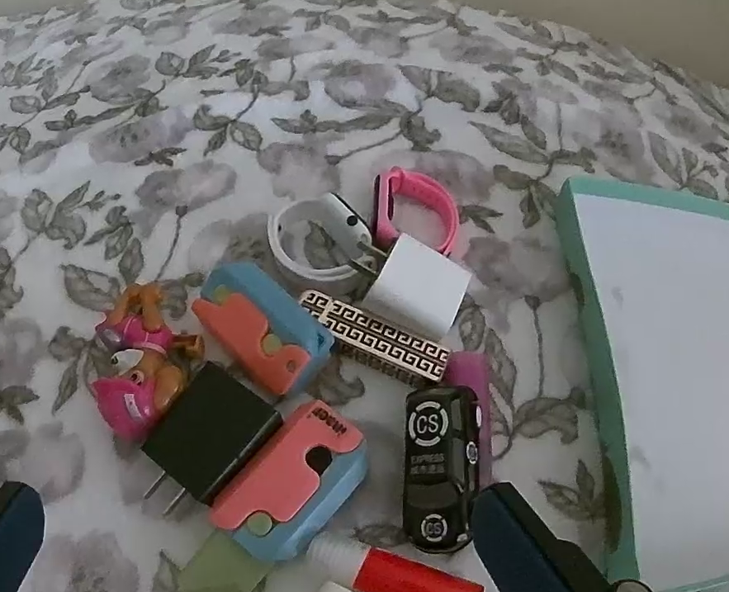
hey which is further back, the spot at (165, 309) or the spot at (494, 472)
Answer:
The spot at (165, 309).
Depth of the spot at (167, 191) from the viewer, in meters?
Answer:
Around 0.309 meters.
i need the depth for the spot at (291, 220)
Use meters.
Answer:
Around 0.285 meters.
